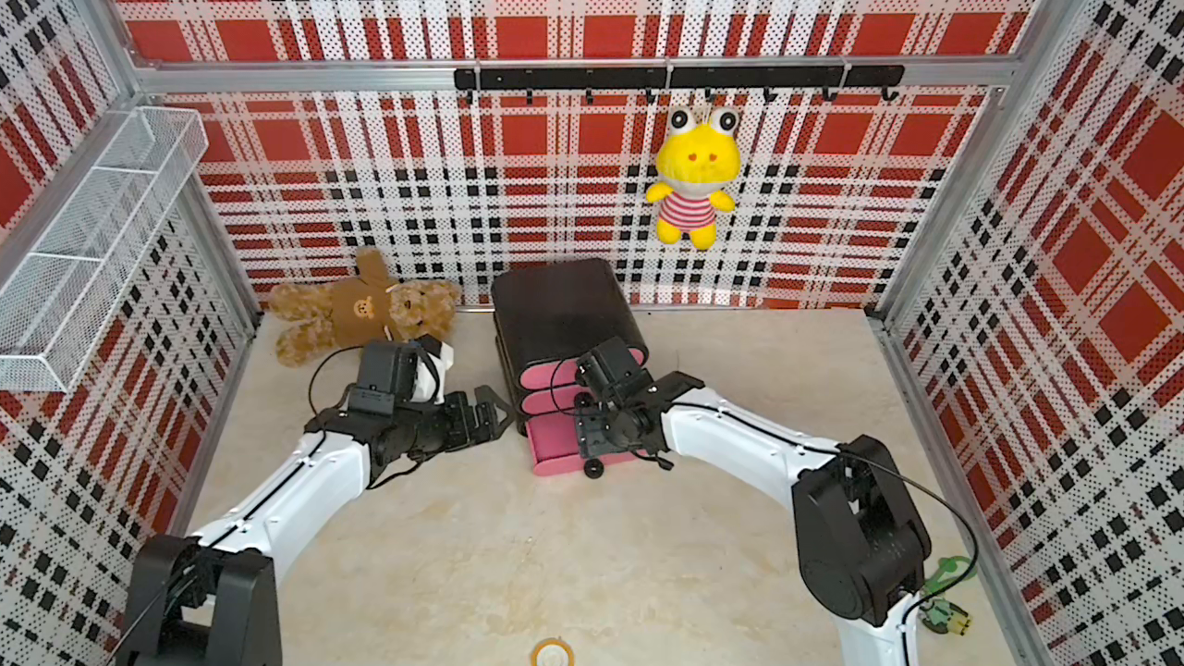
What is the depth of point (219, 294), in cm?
119.1
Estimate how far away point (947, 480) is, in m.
1.038
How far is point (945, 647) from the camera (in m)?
0.858
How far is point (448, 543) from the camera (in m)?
0.945
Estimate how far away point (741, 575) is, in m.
0.930
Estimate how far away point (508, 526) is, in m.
0.975
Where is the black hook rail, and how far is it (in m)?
(590, 85), 0.900 m
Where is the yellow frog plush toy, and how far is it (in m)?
(697, 154), 0.930 m
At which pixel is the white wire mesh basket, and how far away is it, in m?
(49, 318), 0.710 m
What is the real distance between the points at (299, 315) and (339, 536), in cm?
38.3
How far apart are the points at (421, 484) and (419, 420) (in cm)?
28.0
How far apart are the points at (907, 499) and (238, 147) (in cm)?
99.8
